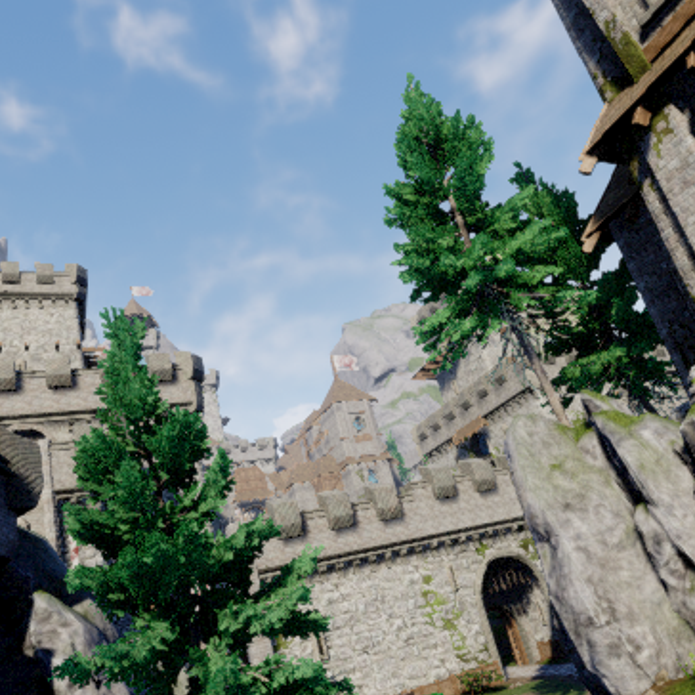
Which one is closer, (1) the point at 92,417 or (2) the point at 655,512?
(2) the point at 655,512

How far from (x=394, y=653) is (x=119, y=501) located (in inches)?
994

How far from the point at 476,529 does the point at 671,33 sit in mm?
28300

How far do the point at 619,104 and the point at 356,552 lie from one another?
81.5ft

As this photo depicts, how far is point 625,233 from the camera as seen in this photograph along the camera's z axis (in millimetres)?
18245

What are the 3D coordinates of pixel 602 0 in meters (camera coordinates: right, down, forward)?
(5.82, -7.82, 14.82)

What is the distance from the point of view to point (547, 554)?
1233 cm

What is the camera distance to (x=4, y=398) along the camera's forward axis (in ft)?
114

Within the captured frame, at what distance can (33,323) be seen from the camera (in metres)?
50.6

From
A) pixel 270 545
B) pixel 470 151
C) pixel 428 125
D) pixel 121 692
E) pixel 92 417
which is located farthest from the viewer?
pixel 92 417

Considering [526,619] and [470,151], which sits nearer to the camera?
[470,151]

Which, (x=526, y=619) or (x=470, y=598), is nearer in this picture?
(x=470, y=598)

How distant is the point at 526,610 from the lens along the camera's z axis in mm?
37652

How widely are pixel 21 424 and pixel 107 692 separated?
86.5ft

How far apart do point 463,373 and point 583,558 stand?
6143 cm

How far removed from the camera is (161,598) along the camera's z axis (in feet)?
32.9

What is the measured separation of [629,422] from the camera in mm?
13112

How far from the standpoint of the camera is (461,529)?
3521cm

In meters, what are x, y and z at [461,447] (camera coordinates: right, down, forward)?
(11.97, 10.95, 64.12)

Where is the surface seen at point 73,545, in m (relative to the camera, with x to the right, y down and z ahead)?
(-13.47, 9.83, 29.04)

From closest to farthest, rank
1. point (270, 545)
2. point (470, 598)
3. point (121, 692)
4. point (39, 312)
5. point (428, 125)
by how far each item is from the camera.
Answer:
point (121, 692)
point (428, 125)
point (270, 545)
point (470, 598)
point (39, 312)

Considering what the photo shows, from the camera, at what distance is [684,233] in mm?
13218

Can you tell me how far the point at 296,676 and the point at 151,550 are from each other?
119 inches
